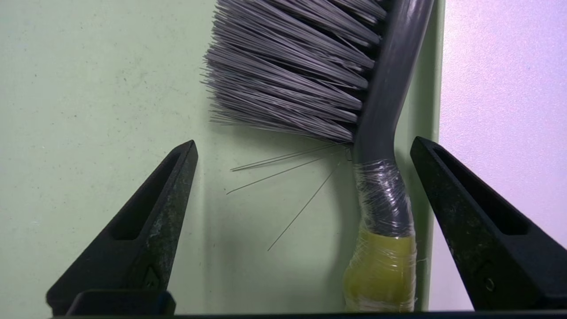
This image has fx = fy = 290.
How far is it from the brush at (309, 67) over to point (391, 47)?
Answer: 3.0 centimetres.
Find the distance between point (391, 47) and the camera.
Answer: 10.1 centimetres.
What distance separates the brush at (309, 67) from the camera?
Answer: 10.8 centimetres.
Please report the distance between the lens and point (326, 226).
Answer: 13.8 centimetres.
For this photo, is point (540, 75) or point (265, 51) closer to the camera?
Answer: Point (265, 51).
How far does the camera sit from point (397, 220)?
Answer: 10.5 centimetres.
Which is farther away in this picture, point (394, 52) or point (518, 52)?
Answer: Point (518, 52).
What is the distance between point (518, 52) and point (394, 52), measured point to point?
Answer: 7.5 centimetres.
